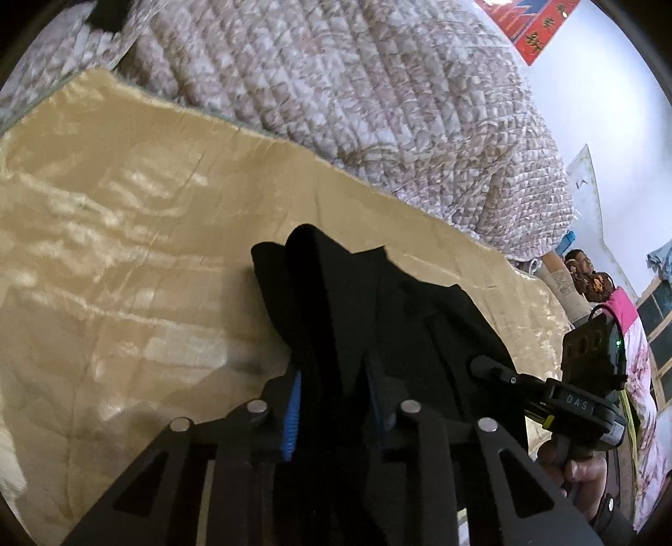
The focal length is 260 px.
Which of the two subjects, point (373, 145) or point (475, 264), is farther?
point (475, 264)

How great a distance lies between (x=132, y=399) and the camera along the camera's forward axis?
0.288 feet

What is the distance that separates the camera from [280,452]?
6.0 centimetres

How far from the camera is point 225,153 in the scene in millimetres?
263

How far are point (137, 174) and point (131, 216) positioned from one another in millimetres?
52

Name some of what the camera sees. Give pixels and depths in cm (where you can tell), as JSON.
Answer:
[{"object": "black pants", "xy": [377, 318]}, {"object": "gold bedspread", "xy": [127, 261], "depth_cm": 13.1}]

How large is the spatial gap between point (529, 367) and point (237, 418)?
446 mm

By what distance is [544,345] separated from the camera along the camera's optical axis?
436 millimetres

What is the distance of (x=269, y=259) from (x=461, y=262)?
14.88 inches

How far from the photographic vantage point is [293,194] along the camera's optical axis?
273 mm

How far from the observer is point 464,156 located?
443 mm

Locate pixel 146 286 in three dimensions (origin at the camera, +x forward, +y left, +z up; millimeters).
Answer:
(130, 114, 1)

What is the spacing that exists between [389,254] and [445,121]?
0.316 m

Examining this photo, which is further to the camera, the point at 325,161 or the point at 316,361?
the point at 325,161

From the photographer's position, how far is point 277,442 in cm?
6.4

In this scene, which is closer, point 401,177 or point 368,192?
point 368,192

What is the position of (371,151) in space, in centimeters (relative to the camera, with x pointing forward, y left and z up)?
(40.9, -7.1, 24.0)

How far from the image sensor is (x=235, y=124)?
308mm
